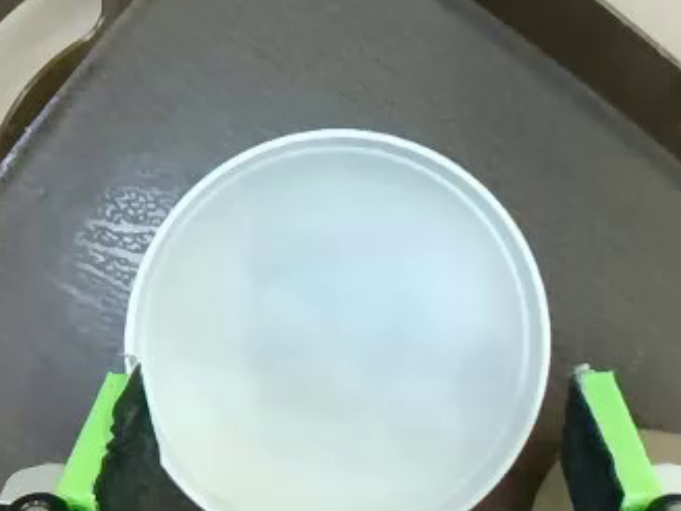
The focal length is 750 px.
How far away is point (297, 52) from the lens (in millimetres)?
254

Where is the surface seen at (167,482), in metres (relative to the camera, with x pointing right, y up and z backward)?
(-0.057, -0.076, -0.240)

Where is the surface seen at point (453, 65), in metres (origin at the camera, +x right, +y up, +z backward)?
(0.040, 0.067, -0.260)

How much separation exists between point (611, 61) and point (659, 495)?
0.196m

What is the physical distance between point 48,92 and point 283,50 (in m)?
0.083

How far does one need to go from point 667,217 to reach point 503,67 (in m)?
0.085

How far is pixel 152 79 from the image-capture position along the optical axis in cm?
24.7

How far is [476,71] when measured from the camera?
0.261 m

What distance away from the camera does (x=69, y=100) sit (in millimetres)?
243

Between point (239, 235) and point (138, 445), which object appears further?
point (239, 235)

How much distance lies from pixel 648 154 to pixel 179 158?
17.2 centimetres

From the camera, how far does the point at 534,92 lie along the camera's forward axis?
0.263 metres

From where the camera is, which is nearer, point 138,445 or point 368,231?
point 138,445

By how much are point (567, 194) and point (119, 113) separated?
16.0 cm

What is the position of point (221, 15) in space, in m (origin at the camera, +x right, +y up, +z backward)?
(-0.042, 0.083, -0.251)

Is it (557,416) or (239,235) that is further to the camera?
(557,416)

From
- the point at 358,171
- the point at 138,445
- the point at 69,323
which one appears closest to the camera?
the point at 138,445

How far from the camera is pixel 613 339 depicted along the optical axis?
0.262 meters

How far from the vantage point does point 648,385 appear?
26.3 cm

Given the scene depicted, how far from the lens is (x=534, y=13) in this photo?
256 mm

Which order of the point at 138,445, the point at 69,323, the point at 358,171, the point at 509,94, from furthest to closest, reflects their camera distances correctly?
1. the point at 509,94
2. the point at 69,323
3. the point at 358,171
4. the point at 138,445

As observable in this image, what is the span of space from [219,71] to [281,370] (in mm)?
104

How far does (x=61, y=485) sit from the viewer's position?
0.104 m
